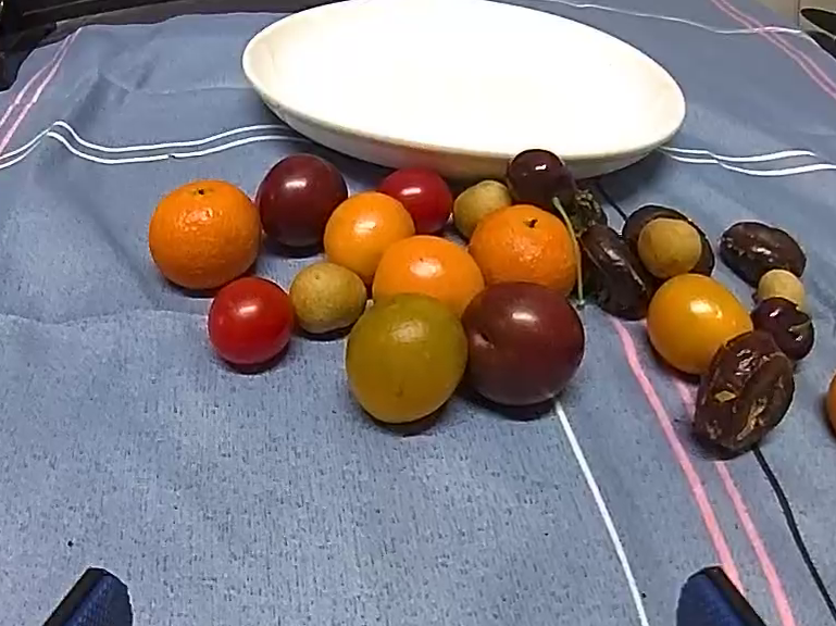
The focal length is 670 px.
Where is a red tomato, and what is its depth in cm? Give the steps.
Pixel: (250, 321)
Opposite edges: (251, 276), (251, 370)
Size in the image = 370 − 276 = 94 px
Physical size ≈ 3.2 cm
Distance from the camera = focal length × physical size / size in the image = 670 × 3.2 / 94 = 22.8 cm
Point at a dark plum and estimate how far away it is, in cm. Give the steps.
Pixel: (522, 342)
Opposite edges: (521, 281), (526, 407)
Size in the image = √((526 − 521)² + (407 − 281)²) = 126 px
Physical size ≈ 4.0 cm
Distance from the camera = focal length × physical size / size in the image = 670 × 4.0 / 126 = 21.3 cm
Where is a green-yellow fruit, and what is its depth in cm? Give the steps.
Pixel: (406, 357)
Opposite edges: (405, 295), (405, 425)
Size in the image = 425 − 295 = 130 px
Physical size ≈ 4.0 cm
Distance from the camera = focal length × physical size / size in the image = 670 × 4.0 / 130 = 20.6 cm
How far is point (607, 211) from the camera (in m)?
0.307
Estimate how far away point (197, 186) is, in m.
0.247
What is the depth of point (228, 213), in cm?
24.2
